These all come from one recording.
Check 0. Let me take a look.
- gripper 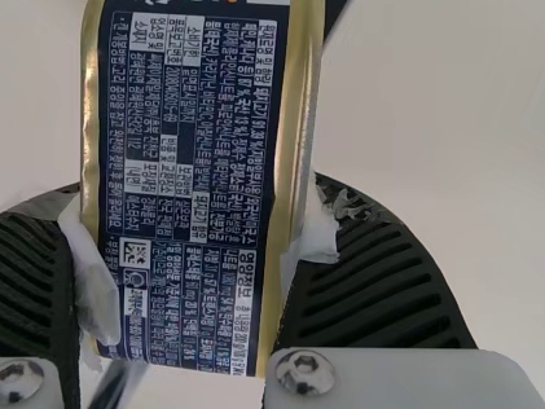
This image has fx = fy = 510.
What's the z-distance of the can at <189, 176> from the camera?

9.7 centimetres.

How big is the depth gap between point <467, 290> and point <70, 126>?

5.3 centimetres.

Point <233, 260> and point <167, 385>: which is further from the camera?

Point <167, 385>.

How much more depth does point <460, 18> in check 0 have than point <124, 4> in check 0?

18.1 centimetres.

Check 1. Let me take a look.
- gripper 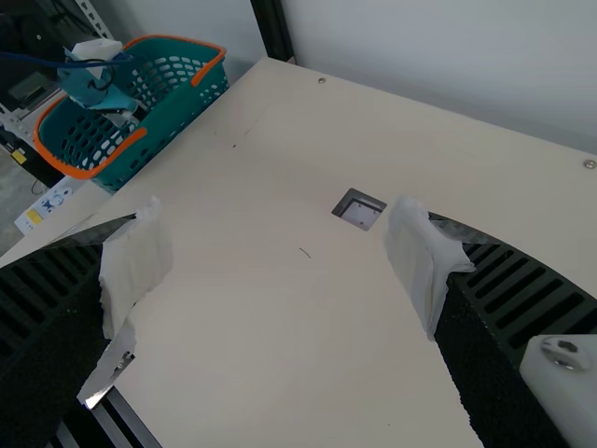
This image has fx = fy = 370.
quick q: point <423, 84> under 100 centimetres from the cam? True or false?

True.

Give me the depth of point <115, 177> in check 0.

9.7 centimetres.

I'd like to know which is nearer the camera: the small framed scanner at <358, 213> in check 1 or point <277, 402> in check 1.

Point <277, 402> in check 1.

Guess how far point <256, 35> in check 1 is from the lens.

79.6 centimetres.

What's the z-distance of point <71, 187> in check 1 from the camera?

107.2 centimetres.

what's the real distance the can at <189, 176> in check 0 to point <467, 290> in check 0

24.9 centimetres.

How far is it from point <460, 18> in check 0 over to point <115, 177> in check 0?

23.6 centimetres.

